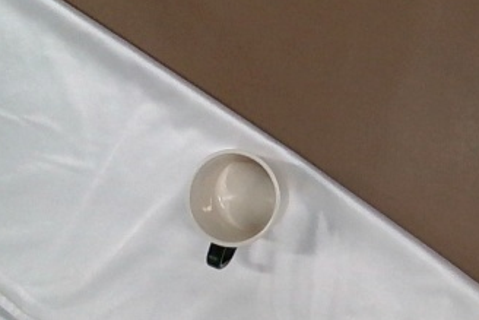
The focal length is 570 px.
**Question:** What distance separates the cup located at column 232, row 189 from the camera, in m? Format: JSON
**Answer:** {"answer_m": 0.635}

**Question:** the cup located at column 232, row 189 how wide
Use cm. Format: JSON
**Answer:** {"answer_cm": 10.2}

